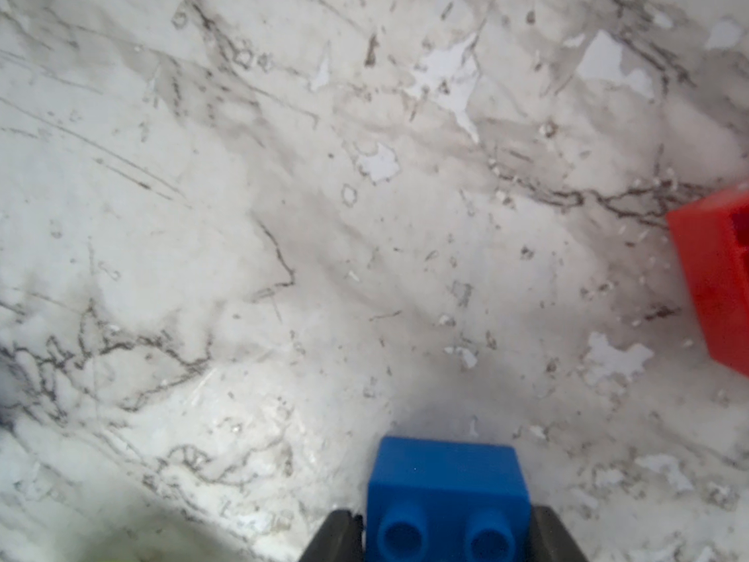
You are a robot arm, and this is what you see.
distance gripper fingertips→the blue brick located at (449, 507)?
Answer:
1.5 cm.
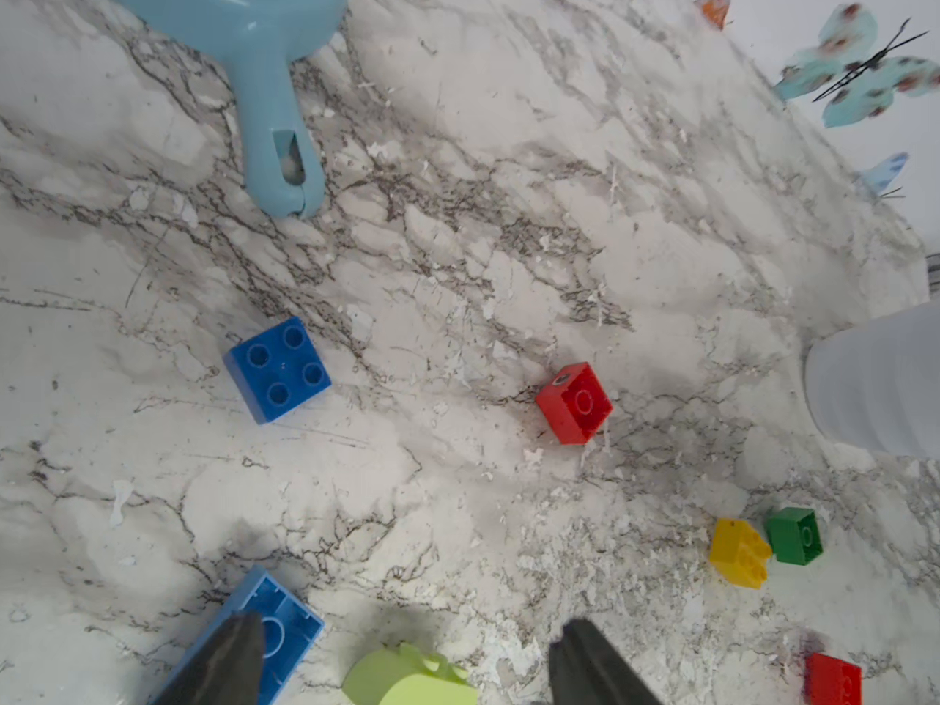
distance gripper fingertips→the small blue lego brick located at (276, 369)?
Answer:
12.4 cm.
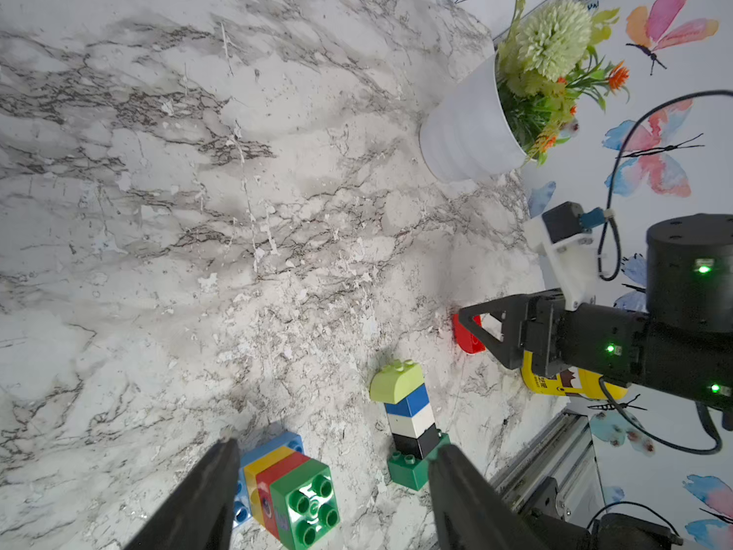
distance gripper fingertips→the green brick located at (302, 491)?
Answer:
11.4 cm.
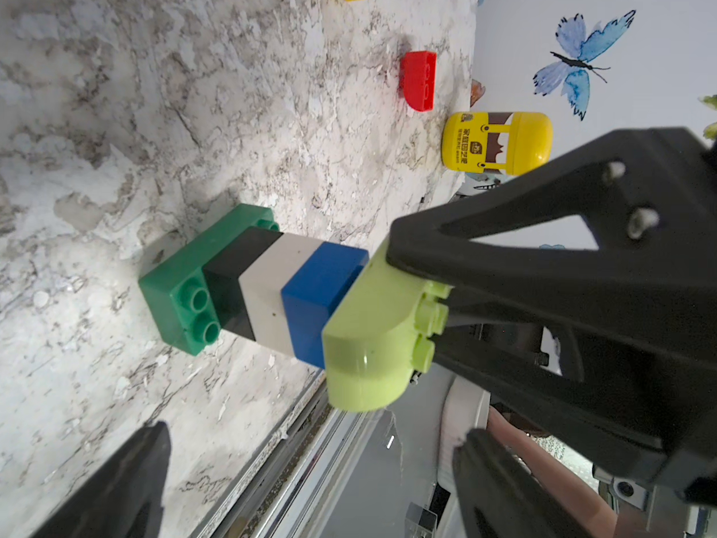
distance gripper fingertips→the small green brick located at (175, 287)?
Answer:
7.3 cm.
